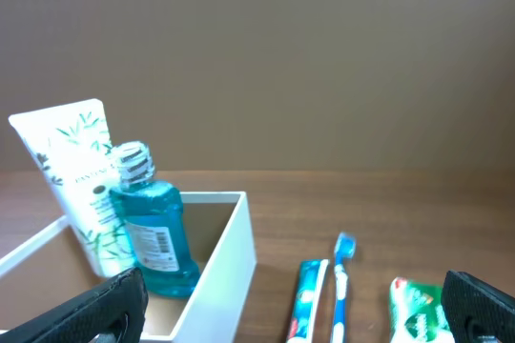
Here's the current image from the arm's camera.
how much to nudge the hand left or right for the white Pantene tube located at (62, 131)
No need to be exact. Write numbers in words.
Twenty-two centimetres to the left
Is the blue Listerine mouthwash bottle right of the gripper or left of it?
Left
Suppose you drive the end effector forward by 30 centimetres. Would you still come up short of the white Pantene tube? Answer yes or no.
No
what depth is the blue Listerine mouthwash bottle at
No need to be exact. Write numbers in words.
Twenty-nine centimetres
